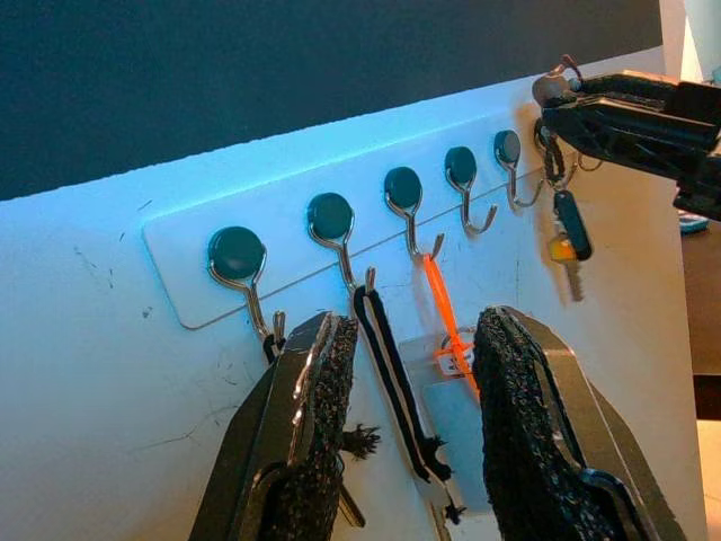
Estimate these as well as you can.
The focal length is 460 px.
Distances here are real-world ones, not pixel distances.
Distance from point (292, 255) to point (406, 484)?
About 106 millimetres
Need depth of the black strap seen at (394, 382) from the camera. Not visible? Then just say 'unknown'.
About 179 millimetres
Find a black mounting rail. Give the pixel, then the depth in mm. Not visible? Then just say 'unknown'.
unknown
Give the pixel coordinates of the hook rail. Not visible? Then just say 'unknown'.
(281, 219)
